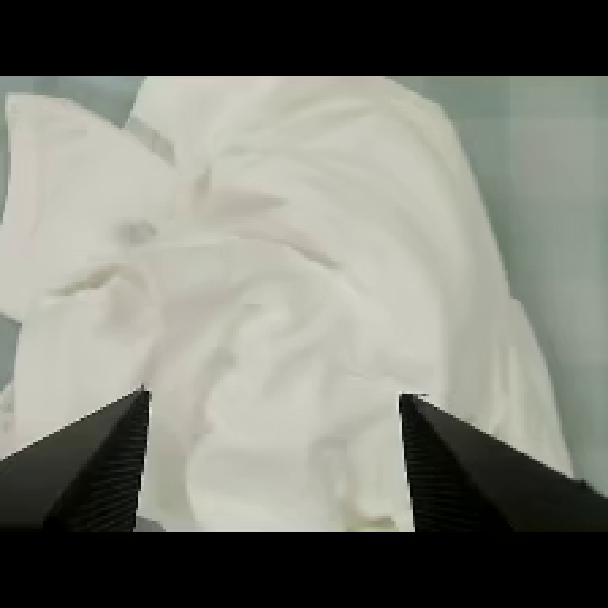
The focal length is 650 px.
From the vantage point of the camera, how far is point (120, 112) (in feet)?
1.123

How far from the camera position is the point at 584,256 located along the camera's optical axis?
0.981ft

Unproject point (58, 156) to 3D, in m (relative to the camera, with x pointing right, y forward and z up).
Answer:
(-0.116, 0.337, 0.082)

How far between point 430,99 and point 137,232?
0.519ft

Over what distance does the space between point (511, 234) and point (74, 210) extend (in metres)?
0.218

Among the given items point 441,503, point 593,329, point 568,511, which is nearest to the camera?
point 568,511

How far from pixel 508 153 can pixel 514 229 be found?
37 millimetres

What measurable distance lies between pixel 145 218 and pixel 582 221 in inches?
8.25

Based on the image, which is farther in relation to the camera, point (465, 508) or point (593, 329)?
point (593, 329)

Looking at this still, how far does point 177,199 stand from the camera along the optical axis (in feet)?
1.066

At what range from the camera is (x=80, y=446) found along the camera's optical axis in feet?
0.300

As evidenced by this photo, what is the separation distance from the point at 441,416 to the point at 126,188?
261 millimetres

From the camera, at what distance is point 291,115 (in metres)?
0.312

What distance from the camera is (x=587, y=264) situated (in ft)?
0.980

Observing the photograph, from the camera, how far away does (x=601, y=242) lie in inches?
11.74

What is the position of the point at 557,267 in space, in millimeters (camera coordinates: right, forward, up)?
(127, 301, 22)

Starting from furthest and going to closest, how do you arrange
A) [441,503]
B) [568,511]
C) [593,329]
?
[593,329], [441,503], [568,511]

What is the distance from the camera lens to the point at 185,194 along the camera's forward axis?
323 millimetres

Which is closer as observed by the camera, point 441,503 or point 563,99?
point 441,503

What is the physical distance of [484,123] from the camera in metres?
0.311

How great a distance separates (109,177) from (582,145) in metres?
0.230

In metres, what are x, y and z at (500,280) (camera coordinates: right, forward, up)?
(0.100, 0.299, 0.015)
